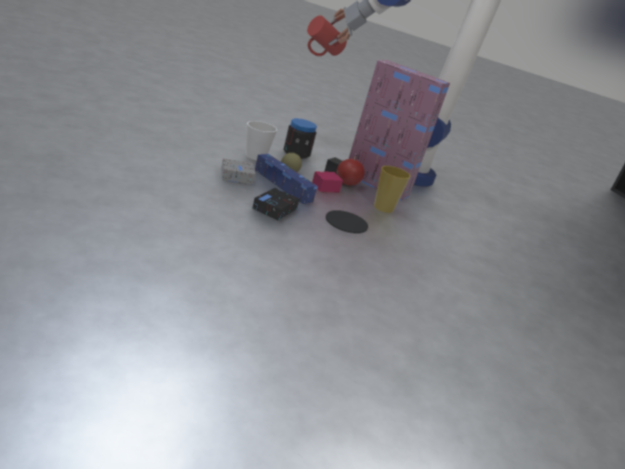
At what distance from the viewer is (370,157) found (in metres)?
1.52

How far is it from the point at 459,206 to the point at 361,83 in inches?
55.04

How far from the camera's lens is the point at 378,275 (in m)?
1.11

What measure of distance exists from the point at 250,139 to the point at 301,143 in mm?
166

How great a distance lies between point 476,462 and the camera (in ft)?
2.42

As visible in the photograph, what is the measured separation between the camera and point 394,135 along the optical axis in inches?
57.45

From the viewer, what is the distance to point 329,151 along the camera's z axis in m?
1.72

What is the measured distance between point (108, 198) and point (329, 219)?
0.48 m

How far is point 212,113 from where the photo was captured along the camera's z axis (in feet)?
5.78

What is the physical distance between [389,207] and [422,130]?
0.22 meters

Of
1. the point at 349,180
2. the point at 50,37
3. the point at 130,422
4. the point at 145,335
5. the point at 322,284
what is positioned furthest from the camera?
the point at 50,37

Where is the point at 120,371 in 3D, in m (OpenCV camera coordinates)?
(-0.252, 0.180, 0.721)

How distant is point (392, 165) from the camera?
1.49m

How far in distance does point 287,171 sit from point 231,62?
4.271ft

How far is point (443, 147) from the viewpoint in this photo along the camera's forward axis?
2.09 m

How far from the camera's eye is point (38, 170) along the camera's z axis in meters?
1.15

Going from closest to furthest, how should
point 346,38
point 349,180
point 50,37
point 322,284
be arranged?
point 322,284 → point 349,180 → point 346,38 → point 50,37

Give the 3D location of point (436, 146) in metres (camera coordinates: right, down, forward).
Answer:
(0.366, -0.259, 1.620)

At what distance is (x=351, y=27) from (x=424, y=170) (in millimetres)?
471

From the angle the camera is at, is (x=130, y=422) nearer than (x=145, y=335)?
Yes

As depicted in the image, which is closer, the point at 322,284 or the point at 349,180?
the point at 322,284

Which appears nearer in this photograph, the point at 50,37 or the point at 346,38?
the point at 346,38

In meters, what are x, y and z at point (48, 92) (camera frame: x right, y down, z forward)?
(-0.753, -0.405, 1.565)
